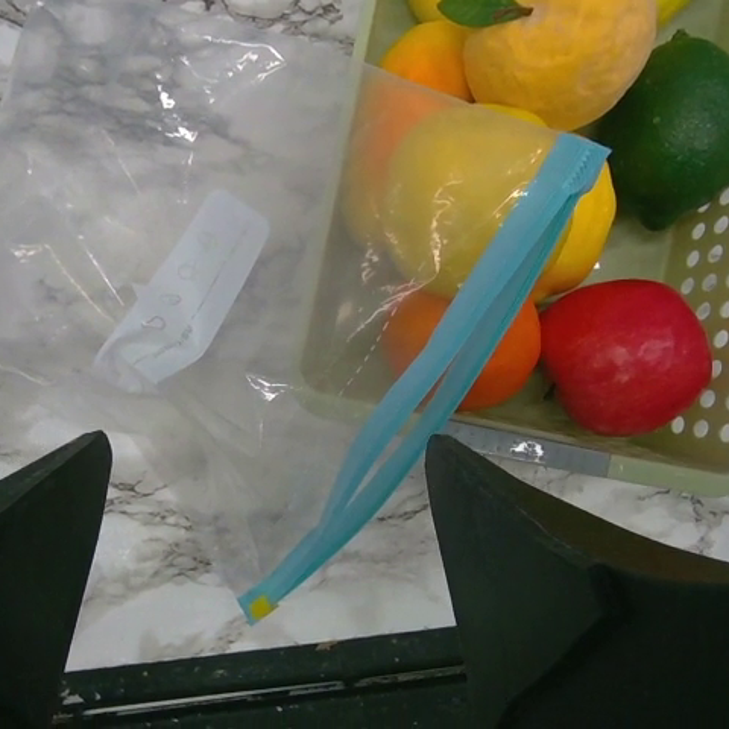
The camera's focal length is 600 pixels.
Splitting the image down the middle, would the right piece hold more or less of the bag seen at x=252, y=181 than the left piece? less
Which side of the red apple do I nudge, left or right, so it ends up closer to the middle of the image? right
